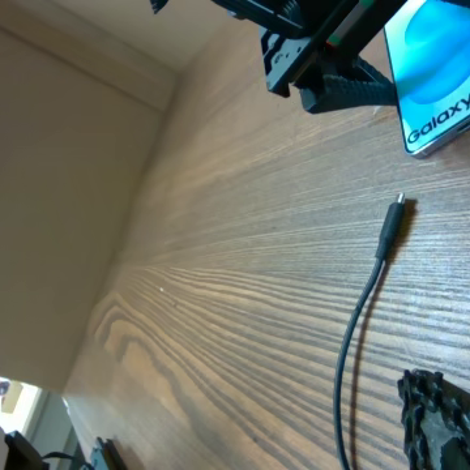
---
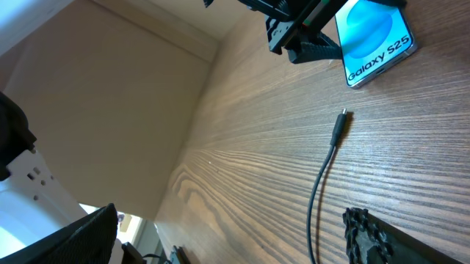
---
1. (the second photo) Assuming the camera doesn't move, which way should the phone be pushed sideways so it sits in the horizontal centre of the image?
left
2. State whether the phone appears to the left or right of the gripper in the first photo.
right
